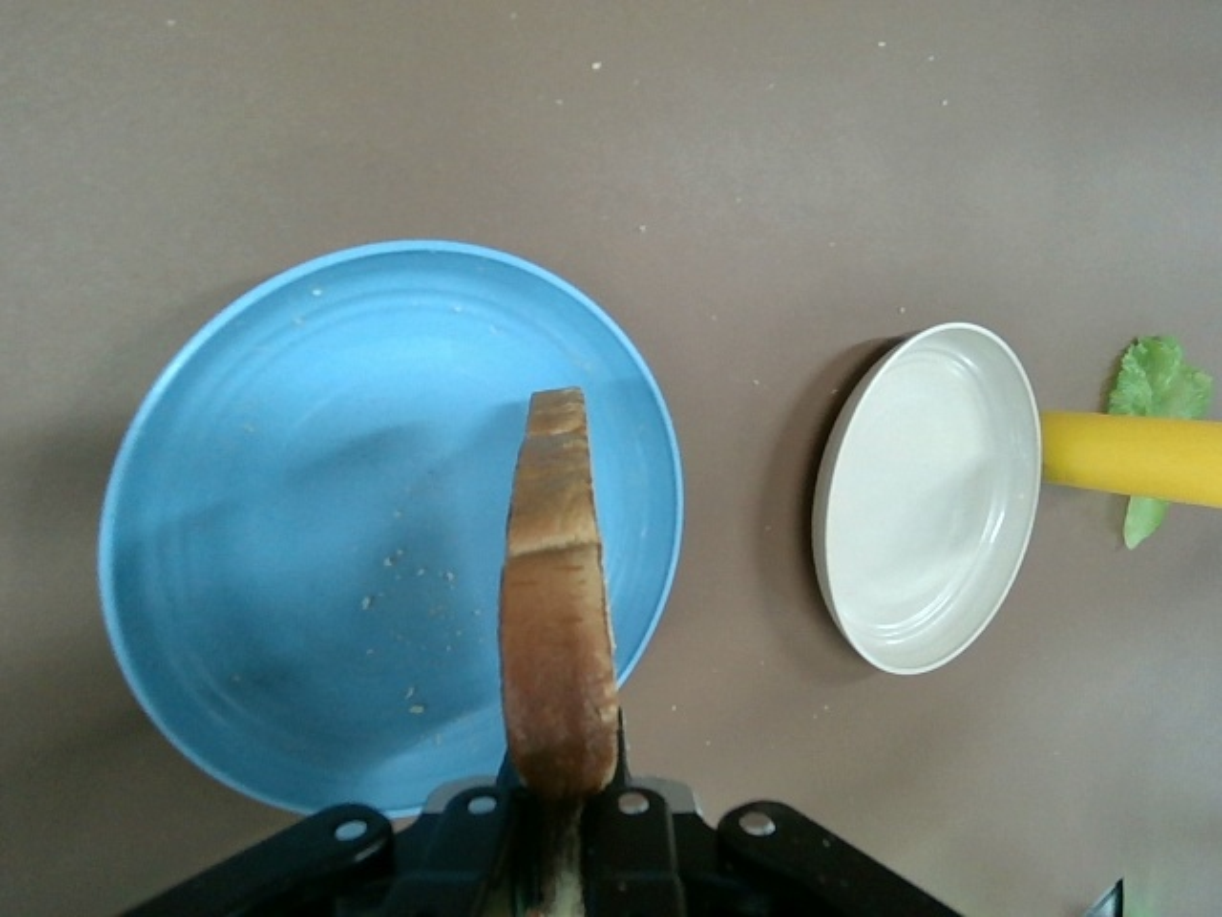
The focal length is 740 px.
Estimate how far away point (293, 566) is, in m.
0.246
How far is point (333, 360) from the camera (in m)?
0.245
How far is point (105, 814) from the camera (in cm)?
23.4
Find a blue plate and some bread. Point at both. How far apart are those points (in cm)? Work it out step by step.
Blue plate: pixel (302, 545), depth ≈ 24.7 cm
Bread: pixel (558, 663), depth ≈ 11.0 cm
Gap across the image ≈ 9.6 cm
Depth gap = 24.7 - 11.0 = 13.7 cm
Total distance = √(gap across the image² + depth gap²) = √(9.6² + 13.7²) = 16.7 cm
